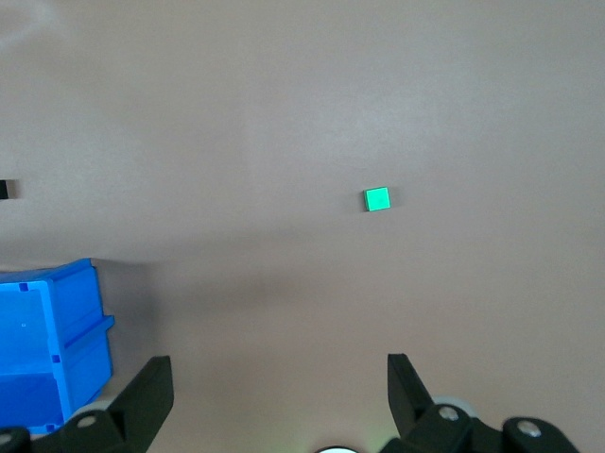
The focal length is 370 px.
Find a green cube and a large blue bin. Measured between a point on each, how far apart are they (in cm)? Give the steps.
Green cube: pixel (377, 200), depth ≈ 61.6 cm
Large blue bin: pixel (81, 283), depth ≈ 63.5 cm
Offset across the image ≈ 53.3 cm
Depth offset = 63.5 − 61.6 = 1.9 cm
Straight-line distance = √(offset across the image² + depth offset²) = √(53.3² + 1.9²) = 53.3 cm
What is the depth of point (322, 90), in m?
0.624
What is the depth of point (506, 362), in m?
0.687
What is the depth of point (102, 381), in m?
0.669
